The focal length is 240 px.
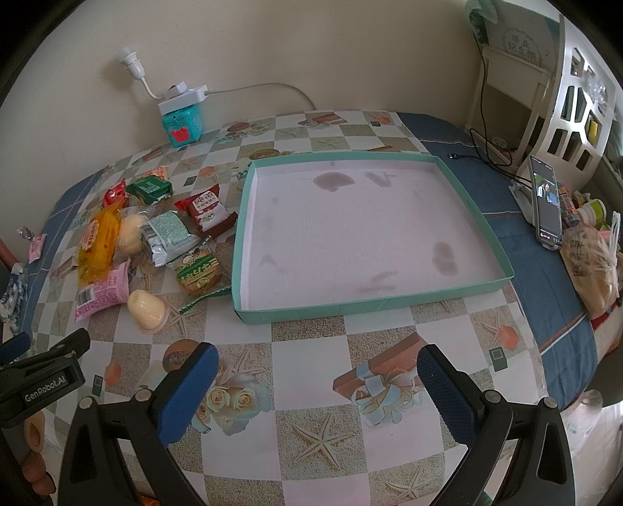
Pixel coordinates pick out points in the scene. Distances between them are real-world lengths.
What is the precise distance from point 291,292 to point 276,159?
203 mm

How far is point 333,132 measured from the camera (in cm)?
41.5

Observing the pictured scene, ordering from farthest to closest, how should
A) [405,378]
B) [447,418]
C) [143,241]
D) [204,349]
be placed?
[143,241] → [405,378] → [204,349] → [447,418]

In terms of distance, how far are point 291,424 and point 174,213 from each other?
0.918ft

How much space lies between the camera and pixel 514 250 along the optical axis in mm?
256

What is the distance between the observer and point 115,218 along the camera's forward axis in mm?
226

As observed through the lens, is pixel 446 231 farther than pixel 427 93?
No

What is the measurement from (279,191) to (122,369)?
29.9 cm

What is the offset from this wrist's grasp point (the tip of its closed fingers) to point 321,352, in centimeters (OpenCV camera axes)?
(0.3, 3.1, 7.0)

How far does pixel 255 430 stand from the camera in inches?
6.32

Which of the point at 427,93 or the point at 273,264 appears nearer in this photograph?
the point at 273,264

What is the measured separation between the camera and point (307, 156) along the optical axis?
0.316 metres

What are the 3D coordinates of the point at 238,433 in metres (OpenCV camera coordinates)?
(-0.064, 0.131, 0.159)

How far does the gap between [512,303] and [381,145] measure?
1.115 ft

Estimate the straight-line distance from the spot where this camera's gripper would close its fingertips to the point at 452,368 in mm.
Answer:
74

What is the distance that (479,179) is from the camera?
1.126 ft

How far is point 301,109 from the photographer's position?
1.580ft

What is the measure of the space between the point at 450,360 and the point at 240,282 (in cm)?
21.0

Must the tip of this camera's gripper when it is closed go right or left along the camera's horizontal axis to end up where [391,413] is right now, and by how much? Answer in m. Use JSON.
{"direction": "right", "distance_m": 0.060}

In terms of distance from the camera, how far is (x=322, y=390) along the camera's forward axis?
17.9 centimetres

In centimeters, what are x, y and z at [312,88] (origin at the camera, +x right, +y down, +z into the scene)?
(-0.8, -43.7, 44.0)

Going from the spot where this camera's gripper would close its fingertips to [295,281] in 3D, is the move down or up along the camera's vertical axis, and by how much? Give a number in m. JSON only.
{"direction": "up", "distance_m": 0.030}

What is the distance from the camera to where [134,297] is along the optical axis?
0.622ft

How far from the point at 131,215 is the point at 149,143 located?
39.0 centimetres

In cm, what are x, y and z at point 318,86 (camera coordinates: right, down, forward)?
(0.7, -44.2, 43.7)

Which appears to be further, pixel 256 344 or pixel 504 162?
pixel 504 162

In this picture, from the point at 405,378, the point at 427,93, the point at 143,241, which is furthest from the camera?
the point at 427,93
